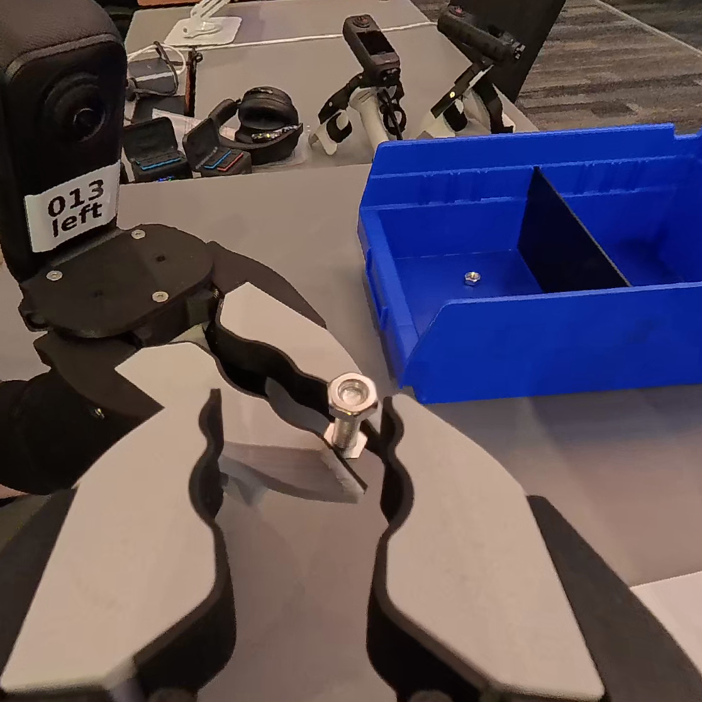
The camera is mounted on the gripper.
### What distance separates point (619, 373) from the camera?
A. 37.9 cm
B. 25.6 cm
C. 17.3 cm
A

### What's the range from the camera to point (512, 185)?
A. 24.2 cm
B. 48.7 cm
B

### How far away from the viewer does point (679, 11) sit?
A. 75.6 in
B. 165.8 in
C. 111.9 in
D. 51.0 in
B

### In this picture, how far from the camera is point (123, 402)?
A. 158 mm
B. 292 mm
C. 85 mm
A

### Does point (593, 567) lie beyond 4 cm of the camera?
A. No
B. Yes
B

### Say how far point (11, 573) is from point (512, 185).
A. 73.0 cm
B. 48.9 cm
B

